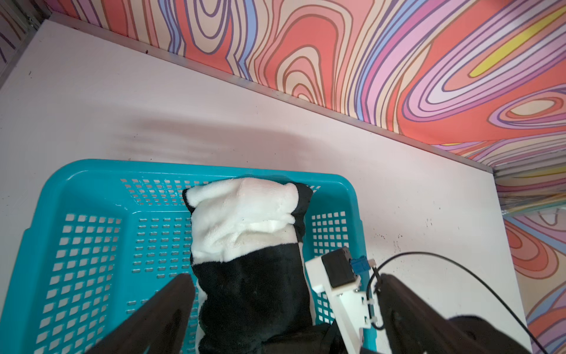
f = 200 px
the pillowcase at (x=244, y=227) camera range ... 25 centimetres.
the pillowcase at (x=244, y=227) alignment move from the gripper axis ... 5 centimetres left; 8 centimetres down.
